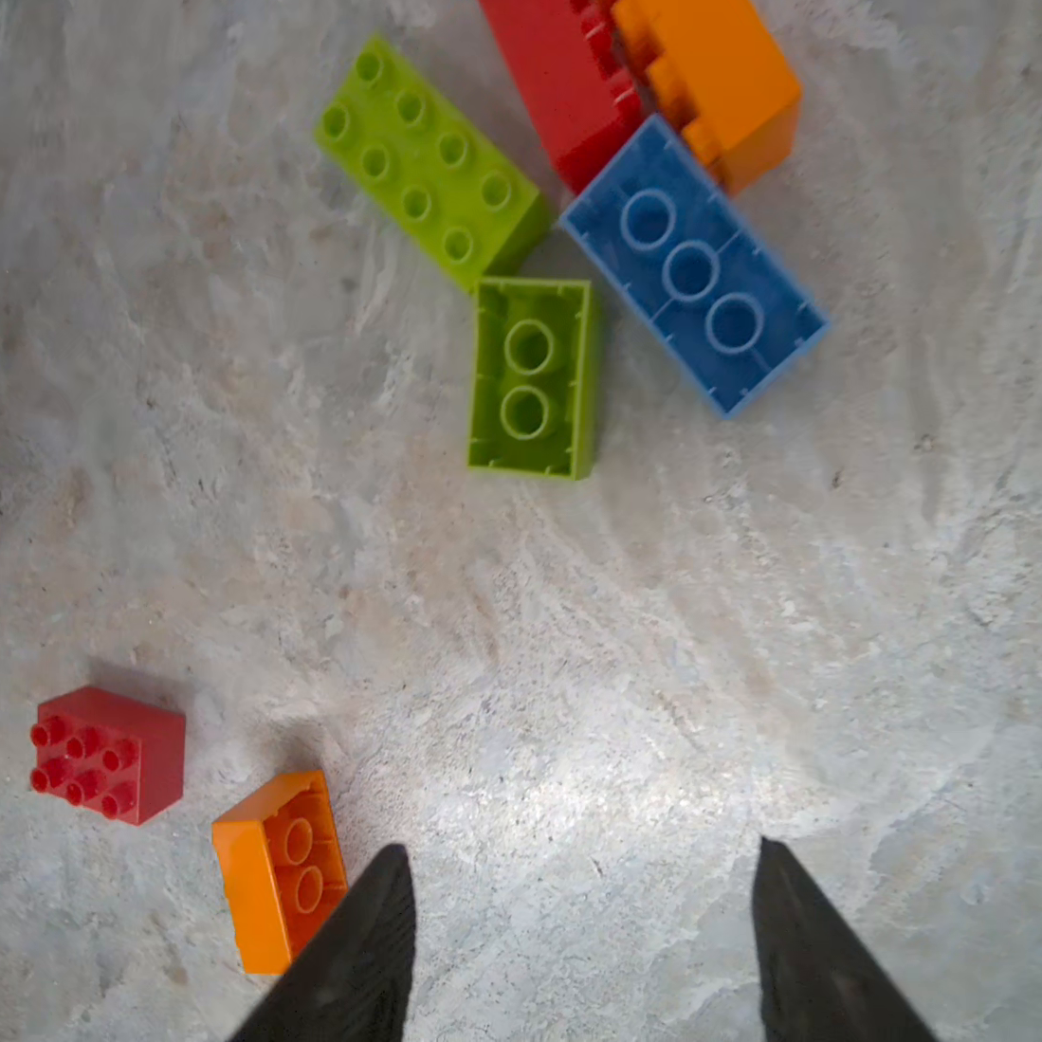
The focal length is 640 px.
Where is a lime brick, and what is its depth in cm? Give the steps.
Pixel: (396, 135)
Opposite edges: (342, 85), (522, 260)
Size in pixels = √((522 − 342)² + (260 − 85)²) = 251 px
Physical size ≈ 6.8 cm
Depth = focal length × physical size / size in pixels = 640 × 6.8 / 251 = 17.3 cm
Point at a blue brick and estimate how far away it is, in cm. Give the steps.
Pixel: (655, 222)
Opposite edges: (607, 166), (781, 372)
Size in pixels = √((781 − 607)² + (372 − 166)²) = 270 px
Physical size ≈ 6.4 cm
Depth = focal length × physical size / size in pixels = 640 × 6.4 / 270 = 15.2 cm
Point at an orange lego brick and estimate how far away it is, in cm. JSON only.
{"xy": [700, 44], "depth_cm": 14.1}
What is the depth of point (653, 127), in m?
0.153
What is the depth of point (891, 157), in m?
0.163
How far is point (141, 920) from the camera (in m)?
0.257
